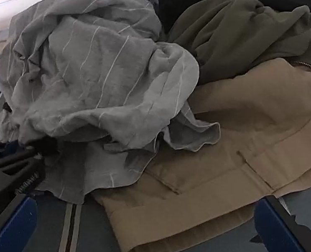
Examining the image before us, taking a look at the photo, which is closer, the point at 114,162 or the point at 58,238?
the point at 58,238

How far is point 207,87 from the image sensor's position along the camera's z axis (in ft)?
0.867

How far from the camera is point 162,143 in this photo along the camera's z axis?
259 mm

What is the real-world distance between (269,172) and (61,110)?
0.654 feet

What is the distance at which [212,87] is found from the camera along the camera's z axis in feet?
0.856

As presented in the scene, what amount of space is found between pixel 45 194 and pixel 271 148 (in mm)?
221

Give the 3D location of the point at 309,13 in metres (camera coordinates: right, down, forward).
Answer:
(0.192, -0.138, 0.257)

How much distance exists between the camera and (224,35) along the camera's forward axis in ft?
0.843

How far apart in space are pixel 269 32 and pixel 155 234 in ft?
0.737

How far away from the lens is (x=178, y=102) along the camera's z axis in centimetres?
22.2

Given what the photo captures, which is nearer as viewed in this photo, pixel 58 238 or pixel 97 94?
pixel 58 238

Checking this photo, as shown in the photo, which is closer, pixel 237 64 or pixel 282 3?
pixel 237 64

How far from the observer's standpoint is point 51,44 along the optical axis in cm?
27.0

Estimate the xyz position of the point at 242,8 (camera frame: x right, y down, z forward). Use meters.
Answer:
(0.104, -0.137, 0.270)

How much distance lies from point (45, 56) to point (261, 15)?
0.259 meters

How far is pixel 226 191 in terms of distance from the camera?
0.667 ft

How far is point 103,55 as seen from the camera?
0.250m

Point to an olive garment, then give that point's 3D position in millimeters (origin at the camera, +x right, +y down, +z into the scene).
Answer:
(261, 33), at (112, -97, 245)
